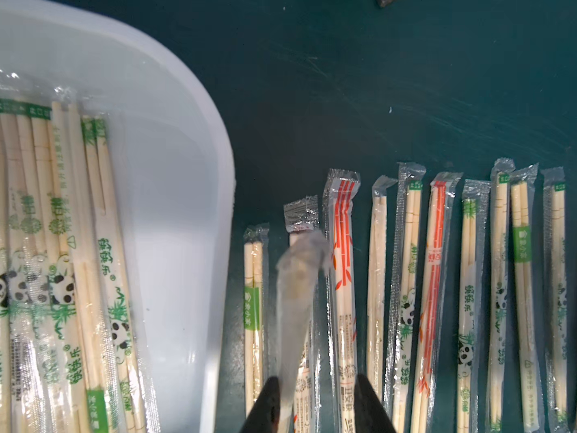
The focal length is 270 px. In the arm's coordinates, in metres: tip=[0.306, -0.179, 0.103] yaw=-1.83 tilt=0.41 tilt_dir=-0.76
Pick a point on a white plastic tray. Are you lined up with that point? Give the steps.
White plastic tray: pixel (163, 130)
Spot straight below the gripper: (291, 282)
Offset right in the picture ≈ -0.071 m
Offset up in the picture ≈ 0.089 m
Picture right, in the arm's axes = (cos(yaw), sin(yaw)) = (cos(-1.83), sin(-1.83)) = (-0.256, -0.967)
Picture up, in the arm's axes = (-sin(yaw), cos(yaw)) = (0.967, -0.256)
Move = offset right × picture right + offset up × picture up = -0.071 × (-0.256, -0.967) + 0.089 × (0.967, -0.256) = (0.104, 0.046) m
New position = tip + move = (0.306, -0.179) + (0.104, 0.046) = (0.410, -0.133) m
Distance to move = √(0.104² + 0.046²) = 0.114 m
Lined up (within 0.02 m)? 0.114 ≥ 0.02, so no
